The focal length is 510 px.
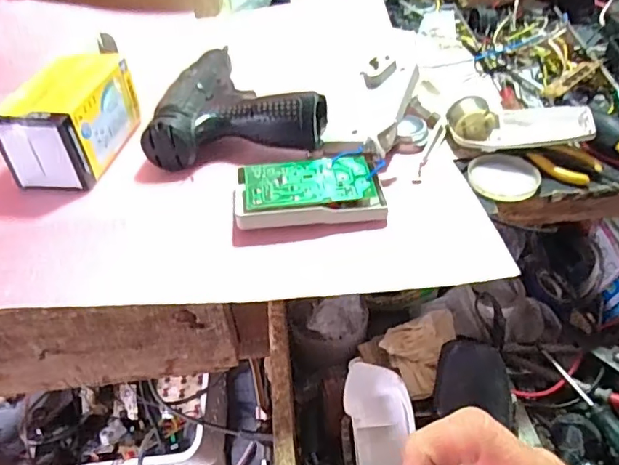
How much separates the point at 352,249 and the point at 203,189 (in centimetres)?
13.7

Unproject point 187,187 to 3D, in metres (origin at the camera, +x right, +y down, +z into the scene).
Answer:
(-0.102, -0.037, 0.422)

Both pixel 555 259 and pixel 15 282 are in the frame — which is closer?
pixel 15 282

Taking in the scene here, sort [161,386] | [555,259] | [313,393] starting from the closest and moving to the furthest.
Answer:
[313,393]
[555,259]
[161,386]

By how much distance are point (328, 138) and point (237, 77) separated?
0.147 metres

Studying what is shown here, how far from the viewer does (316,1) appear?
0.625m

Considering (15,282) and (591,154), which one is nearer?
(15,282)

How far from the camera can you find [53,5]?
583 mm

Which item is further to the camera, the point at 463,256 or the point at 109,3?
the point at 109,3

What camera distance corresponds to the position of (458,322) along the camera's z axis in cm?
49.9

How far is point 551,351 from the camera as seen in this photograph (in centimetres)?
47.9

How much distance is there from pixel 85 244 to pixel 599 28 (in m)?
0.586

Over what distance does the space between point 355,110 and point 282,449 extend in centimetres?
28.9

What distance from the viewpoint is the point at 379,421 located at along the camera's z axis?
405 mm

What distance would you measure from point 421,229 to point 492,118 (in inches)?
5.21

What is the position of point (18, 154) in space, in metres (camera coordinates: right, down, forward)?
(-0.229, -0.061, 0.400)

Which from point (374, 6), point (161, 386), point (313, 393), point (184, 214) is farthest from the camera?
point (161, 386)

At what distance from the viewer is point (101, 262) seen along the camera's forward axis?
36.0 centimetres

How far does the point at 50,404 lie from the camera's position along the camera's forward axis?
2.831ft

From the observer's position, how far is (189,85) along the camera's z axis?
0.464 meters

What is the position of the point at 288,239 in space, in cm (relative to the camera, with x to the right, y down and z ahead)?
(-1.6, 0.5, 37.8)

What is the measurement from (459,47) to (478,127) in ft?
0.558

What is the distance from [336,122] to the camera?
45.6cm
